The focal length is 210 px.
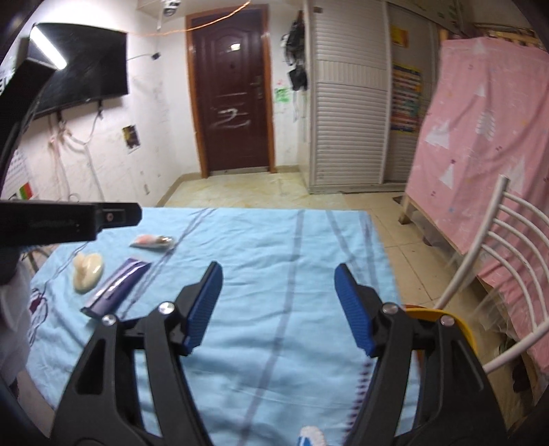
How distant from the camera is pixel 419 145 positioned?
1.206 meters

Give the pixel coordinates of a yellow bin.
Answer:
(466, 331)

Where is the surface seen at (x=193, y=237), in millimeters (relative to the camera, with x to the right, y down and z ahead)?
(-122, 31, 286)

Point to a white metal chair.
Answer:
(475, 247)

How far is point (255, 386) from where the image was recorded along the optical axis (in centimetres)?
12.3

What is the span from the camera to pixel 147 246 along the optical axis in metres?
0.262

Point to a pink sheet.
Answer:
(487, 144)

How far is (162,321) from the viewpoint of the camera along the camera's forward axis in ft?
0.211

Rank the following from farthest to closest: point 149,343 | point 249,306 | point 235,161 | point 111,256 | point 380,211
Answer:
point 235,161
point 380,211
point 111,256
point 249,306
point 149,343

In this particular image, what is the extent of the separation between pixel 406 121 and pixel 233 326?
7.351 feet

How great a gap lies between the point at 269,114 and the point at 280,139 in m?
0.321

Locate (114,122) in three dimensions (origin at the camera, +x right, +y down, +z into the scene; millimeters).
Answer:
(-1206, -692, 1095)

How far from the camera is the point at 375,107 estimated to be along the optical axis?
155.9cm

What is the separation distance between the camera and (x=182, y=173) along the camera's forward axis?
2.420m

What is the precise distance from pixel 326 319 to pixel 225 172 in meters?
2.514

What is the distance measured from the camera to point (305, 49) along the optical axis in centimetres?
132.7

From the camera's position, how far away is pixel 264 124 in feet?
7.296

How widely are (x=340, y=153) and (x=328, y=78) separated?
0.682 meters

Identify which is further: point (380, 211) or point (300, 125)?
point (300, 125)

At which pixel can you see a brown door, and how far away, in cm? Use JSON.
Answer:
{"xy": [233, 92], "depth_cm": 201.6}

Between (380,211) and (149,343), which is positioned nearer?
(149,343)
